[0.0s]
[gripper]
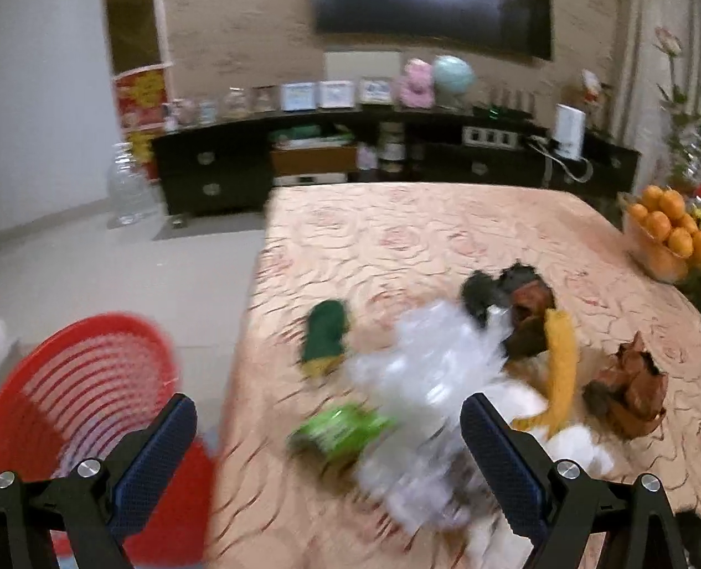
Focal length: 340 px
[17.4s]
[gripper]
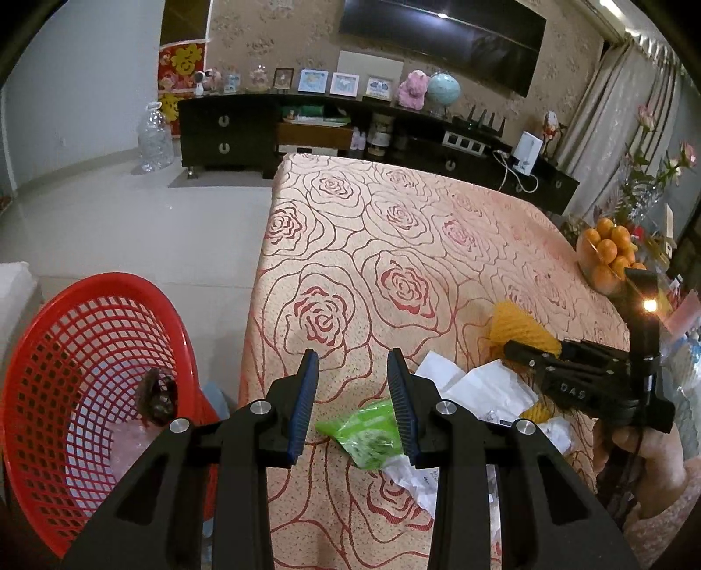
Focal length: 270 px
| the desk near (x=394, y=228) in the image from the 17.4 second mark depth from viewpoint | 35 cm |
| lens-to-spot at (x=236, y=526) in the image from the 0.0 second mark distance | 17 cm |
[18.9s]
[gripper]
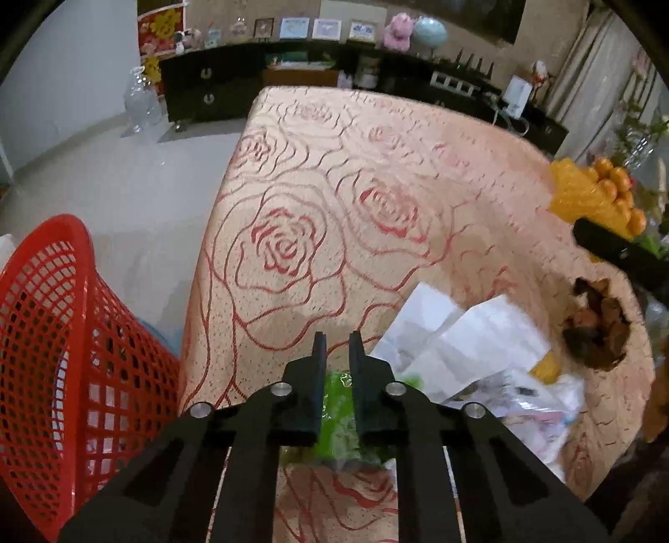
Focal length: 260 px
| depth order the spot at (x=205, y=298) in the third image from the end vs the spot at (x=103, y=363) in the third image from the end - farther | The spot at (x=205, y=298) in the third image from the end |
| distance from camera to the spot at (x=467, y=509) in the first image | 15 cm |
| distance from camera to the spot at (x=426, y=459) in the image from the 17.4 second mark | 6 cm |
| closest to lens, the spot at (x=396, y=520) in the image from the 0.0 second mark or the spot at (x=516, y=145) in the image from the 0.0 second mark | The spot at (x=396, y=520) in the image from the 0.0 second mark |
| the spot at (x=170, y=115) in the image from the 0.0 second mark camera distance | 118 cm |
